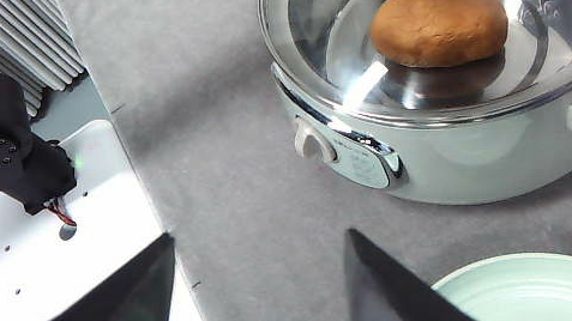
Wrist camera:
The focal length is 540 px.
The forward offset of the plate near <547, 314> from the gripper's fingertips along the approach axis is 17.0 centimetres.
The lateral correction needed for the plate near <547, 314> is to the right.
